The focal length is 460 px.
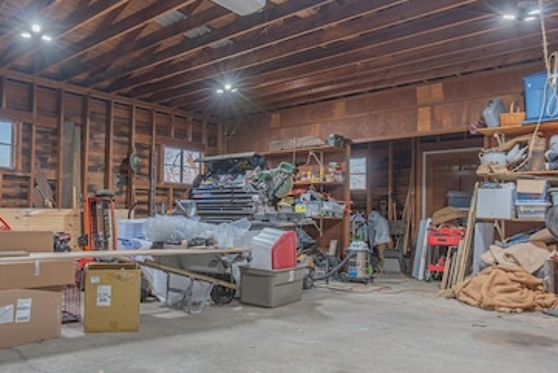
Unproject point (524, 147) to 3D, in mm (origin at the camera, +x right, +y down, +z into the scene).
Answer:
(2994, -468, 6508)

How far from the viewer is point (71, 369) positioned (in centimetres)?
262

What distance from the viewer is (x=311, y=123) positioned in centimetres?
882

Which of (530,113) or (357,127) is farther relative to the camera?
(357,127)

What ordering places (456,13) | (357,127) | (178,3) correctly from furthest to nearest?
1. (357,127)
2. (456,13)
3. (178,3)

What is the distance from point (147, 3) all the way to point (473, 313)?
16.1ft

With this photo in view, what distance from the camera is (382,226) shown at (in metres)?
9.23

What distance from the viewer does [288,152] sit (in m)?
8.69

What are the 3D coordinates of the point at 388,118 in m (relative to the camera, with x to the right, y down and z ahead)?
(1.70, -1.08, 8.00)

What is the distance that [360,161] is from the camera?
1008cm

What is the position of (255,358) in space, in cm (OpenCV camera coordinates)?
(-17, 116, 312)

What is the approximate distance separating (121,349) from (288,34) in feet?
12.9

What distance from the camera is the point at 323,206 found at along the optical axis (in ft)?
25.6

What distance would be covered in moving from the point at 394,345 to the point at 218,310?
184cm

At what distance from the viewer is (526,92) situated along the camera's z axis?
639cm

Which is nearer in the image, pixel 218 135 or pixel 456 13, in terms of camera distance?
pixel 456 13

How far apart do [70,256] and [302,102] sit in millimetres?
6274

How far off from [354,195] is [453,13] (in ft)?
16.8

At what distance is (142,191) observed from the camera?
8.04 meters

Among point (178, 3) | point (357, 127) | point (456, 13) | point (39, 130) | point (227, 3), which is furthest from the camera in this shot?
point (357, 127)

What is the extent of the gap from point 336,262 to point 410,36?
3568 millimetres

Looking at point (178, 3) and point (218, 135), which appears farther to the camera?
point (218, 135)

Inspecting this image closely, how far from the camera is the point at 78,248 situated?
6.28 meters
